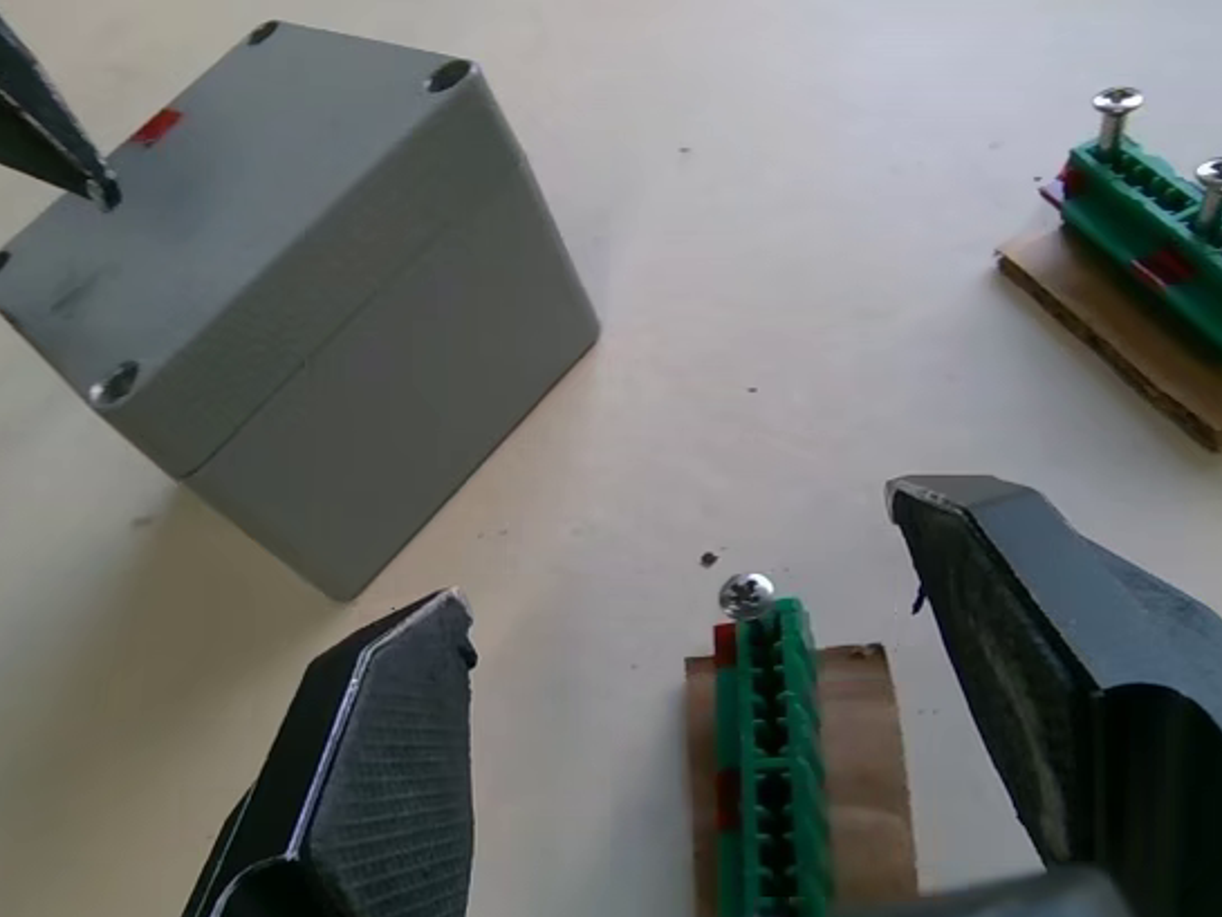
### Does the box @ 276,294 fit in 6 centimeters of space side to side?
No

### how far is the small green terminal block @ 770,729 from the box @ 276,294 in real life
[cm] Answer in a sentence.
The straight-line distance between the box @ 276,294 and the small green terminal block @ 770,729 is 9.5 centimeters.

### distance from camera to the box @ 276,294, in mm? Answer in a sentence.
In this image, the depth of the box @ 276,294 is roughly 131 millimeters.

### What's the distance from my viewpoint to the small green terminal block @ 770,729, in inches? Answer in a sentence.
The small green terminal block @ 770,729 is at a depth of 4.5 inches.

